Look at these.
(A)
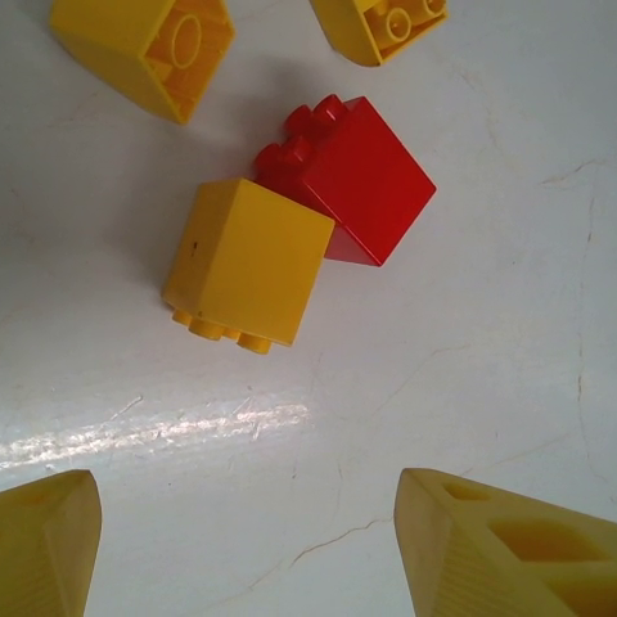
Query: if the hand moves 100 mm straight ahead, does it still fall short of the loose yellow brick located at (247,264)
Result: No
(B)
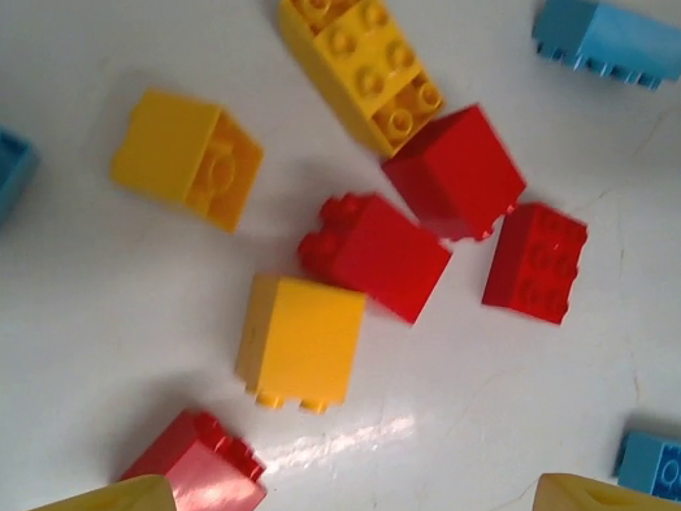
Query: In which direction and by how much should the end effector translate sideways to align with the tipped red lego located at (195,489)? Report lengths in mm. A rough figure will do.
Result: Left 48 mm
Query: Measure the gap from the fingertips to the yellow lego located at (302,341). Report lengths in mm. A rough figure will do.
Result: 79 mm
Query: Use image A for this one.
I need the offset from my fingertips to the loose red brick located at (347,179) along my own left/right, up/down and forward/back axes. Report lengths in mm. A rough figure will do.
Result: Right 29 mm / up 43 mm / forward 75 mm
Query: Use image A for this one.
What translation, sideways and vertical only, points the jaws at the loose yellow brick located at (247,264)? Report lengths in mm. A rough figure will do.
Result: Right 0 mm / up 24 mm
